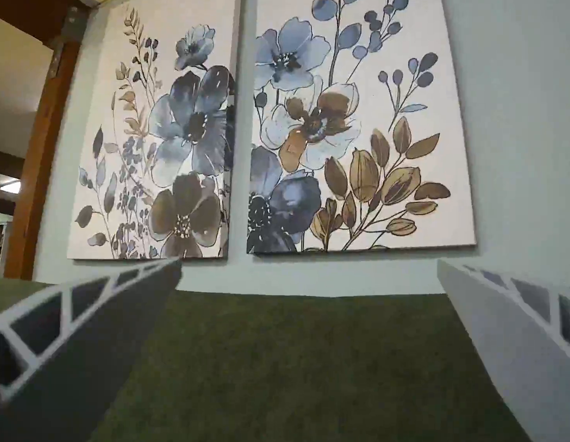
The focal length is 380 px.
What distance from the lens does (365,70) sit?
99.4 cm

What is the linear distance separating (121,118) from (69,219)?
0.509 m

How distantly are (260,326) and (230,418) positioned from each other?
5.65 inches

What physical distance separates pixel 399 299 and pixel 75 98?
1909 mm

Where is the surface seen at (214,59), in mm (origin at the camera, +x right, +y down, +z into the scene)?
(-260, -569, 1296)

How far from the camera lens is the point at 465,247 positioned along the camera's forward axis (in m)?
0.839

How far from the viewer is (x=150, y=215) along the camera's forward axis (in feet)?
4.376

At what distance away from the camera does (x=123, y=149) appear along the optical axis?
1.468 m

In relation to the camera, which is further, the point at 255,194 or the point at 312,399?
the point at 255,194

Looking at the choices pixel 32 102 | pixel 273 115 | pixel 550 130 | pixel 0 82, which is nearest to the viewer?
pixel 550 130

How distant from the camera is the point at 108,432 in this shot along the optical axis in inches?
26.24

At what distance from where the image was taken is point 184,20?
1.420 m

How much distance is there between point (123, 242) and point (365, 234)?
2.946 feet

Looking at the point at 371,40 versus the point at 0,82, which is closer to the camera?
the point at 371,40

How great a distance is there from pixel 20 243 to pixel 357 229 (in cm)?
162.9

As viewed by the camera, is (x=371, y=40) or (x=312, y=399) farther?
(x=371, y=40)

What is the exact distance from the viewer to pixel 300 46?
1.114 metres

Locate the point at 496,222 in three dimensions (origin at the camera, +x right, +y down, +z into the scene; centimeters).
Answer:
(47.6, 1.3, 81.7)

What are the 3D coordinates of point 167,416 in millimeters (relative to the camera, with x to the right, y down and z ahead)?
(-191, 321, 627)

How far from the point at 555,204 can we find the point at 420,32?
55.3cm

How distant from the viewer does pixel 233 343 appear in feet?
2.148

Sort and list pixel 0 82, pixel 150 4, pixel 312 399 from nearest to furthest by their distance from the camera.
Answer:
pixel 312 399 → pixel 150 4 → pixel 0 82

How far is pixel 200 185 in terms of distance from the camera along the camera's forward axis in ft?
4.058
